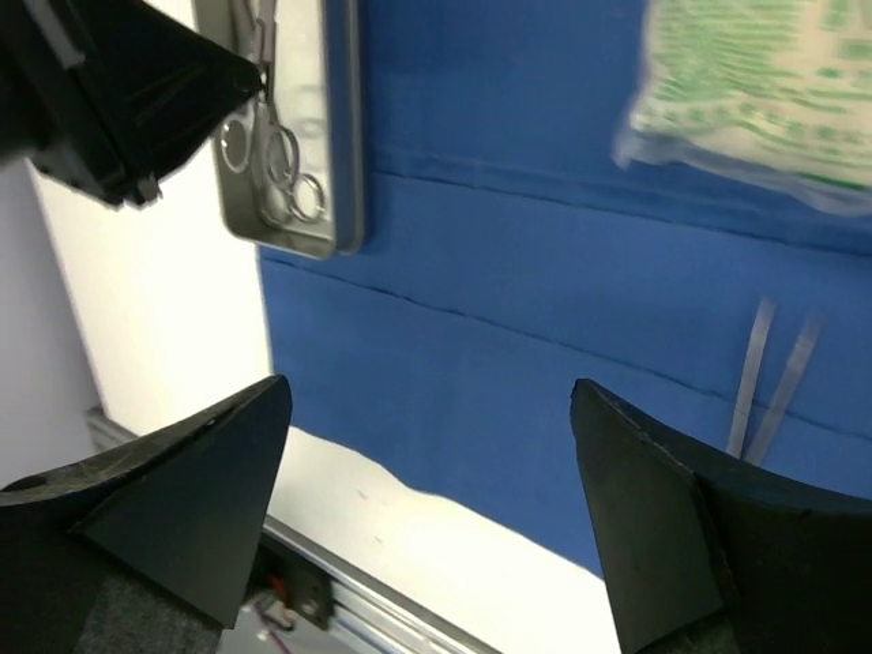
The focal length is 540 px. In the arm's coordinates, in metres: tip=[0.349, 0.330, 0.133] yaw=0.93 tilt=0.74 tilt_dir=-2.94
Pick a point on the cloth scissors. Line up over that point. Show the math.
Cloth scissors: pixel (267, 157)
Going straight down, the gripper lands at: (585, 280)
Offset right in the image ≈ -0.197 m
Offset up in the image ≈ 0.042 m
Image right, in the arm's axes = (cos(yaw), sin(yaw)) = (cos(0.93), sin(0.93)) = (0.598, 0.802)
Image up, in the arm's axes = (-sin(yaw), cos(yaw)) = (-0.802, 0.598)
Move = offset right * image right + offset up * image up = -0.197 * (0.598, 0.802) + 0.042 * (-0.802, 0.598) = (-0.151, -0.133) m
Target = tip + move = (0.349, 0.330) + (-0.151, -0.133) = (0.198, 0.197) m
Length of the move = sqrt((-0.151)^2 + (-0.133)^2) = 0.201 m
Lined up already (within 0.02 m)? 0.201 >= 0.02, so no
